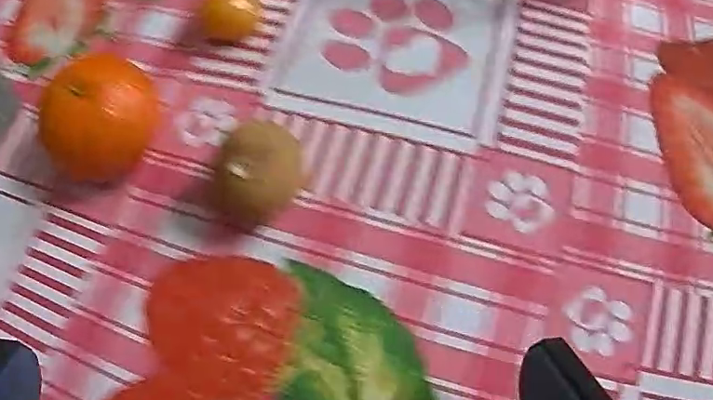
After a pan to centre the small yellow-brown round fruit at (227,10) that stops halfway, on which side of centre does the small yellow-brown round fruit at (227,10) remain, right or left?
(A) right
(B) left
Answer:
(B)
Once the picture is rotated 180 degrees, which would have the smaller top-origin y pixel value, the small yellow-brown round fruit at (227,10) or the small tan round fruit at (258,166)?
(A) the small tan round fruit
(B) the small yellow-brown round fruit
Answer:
(A)
